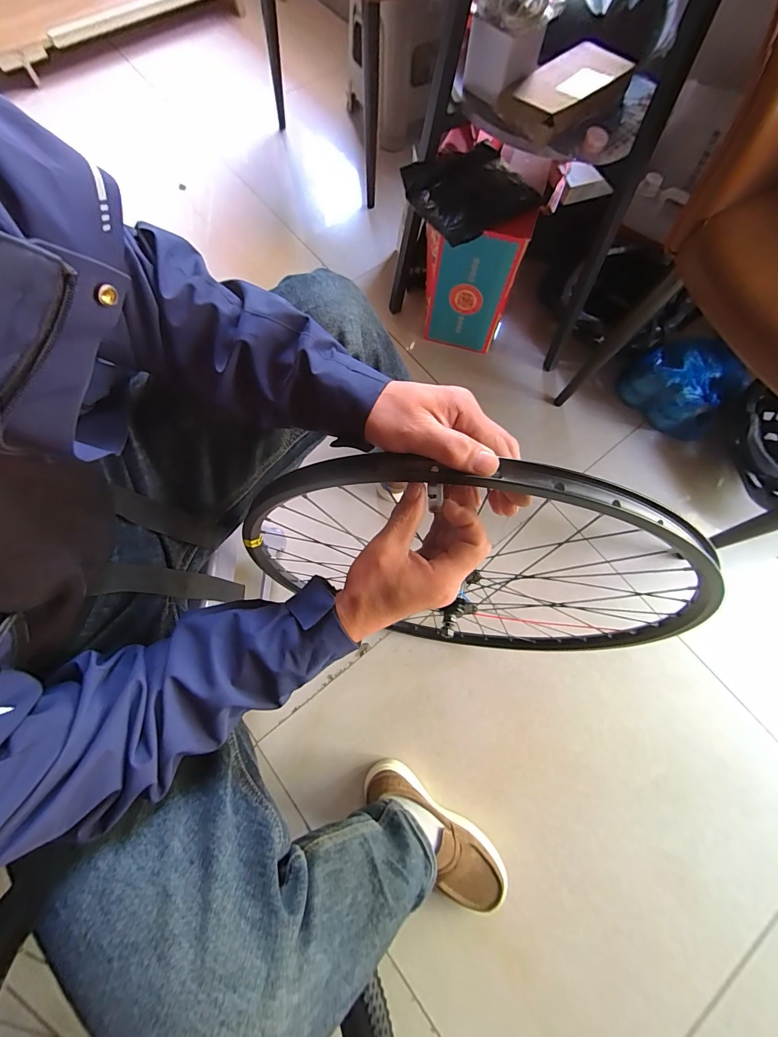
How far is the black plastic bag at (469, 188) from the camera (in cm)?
72.2
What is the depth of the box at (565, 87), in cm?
60.9
